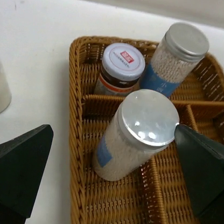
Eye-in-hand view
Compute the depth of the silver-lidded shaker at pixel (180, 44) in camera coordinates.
25.6 centimeters
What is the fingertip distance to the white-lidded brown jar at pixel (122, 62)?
16.0 centimeters
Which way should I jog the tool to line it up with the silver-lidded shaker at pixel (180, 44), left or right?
right
